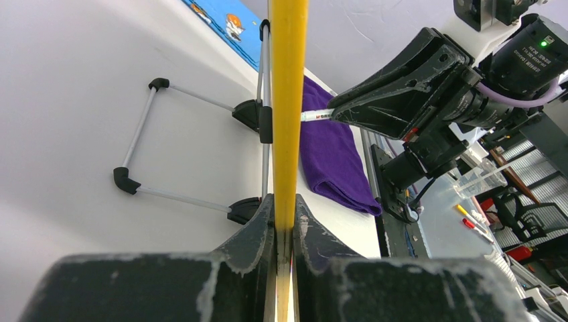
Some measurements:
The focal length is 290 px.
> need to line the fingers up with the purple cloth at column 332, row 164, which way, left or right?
right
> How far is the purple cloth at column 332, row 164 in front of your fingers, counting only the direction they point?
0.201 meters
